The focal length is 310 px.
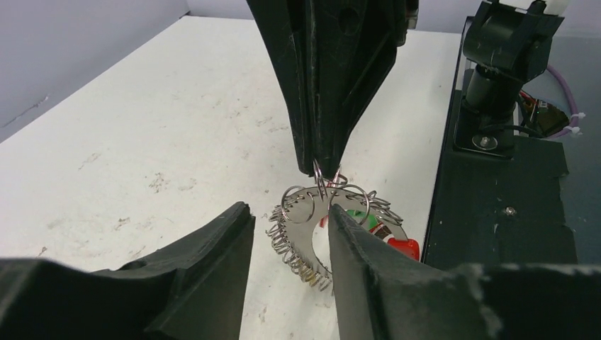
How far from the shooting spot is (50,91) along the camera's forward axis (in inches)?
24.57

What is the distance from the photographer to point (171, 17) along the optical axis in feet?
2.740

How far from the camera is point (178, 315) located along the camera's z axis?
0.210ft

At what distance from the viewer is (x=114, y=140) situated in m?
0.500

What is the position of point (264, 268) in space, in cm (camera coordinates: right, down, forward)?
(-3.7, 10.0, 32.4)

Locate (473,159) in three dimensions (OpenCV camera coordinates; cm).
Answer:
(22.3, -1.9, 38.8)

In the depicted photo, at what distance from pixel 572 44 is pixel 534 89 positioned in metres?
0.162

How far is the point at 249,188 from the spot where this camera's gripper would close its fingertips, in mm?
259

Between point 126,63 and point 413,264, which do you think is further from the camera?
point 126,63

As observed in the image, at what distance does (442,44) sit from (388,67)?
1.684 feet

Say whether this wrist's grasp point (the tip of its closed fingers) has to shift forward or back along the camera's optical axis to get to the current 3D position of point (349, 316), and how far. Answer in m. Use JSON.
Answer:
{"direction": "back", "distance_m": 0.063}

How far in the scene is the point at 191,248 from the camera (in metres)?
0.087

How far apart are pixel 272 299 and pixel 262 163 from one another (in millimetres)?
189

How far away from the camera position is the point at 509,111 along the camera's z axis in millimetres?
413

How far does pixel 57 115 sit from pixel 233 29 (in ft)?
1.366

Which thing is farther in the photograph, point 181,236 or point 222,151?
point 222,151

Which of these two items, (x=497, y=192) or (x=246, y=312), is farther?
(x=497, y=192)

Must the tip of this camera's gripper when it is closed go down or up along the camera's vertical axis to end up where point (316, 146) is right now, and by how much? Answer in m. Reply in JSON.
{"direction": "up", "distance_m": 0.030}

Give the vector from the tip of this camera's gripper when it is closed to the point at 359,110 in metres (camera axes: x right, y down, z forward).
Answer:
(0.038, -0.051, 0.015)

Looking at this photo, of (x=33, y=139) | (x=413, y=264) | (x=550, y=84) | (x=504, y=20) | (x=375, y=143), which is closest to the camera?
(x=413, y=264)

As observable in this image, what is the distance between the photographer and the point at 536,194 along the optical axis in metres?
0.344

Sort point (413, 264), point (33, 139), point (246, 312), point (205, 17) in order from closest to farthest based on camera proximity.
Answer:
point (413, 264), point (246, 312), point (33, 139), point (205, 17)

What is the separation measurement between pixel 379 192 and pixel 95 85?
0.618 m

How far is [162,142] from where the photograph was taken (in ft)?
1.583

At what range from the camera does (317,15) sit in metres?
0.114

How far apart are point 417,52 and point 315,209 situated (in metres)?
0.520

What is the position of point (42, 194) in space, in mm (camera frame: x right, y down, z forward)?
(-367, 29, 435)
